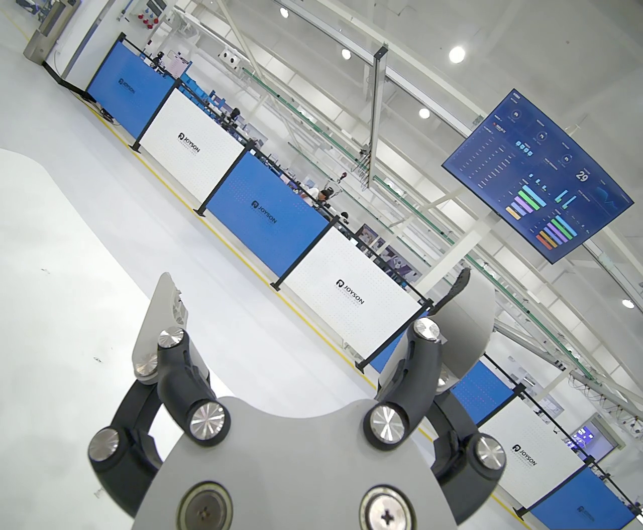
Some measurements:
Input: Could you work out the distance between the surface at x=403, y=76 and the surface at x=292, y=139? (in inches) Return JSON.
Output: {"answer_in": 94.4}
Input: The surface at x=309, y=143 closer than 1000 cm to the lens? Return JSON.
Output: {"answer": true}
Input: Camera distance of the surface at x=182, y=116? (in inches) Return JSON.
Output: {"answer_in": 114.3}
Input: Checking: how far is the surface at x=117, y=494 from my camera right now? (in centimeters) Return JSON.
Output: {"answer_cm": 6.2}
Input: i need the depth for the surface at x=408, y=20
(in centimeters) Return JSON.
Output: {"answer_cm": 333.5}
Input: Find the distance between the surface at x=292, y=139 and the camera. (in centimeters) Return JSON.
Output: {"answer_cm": 522.7}
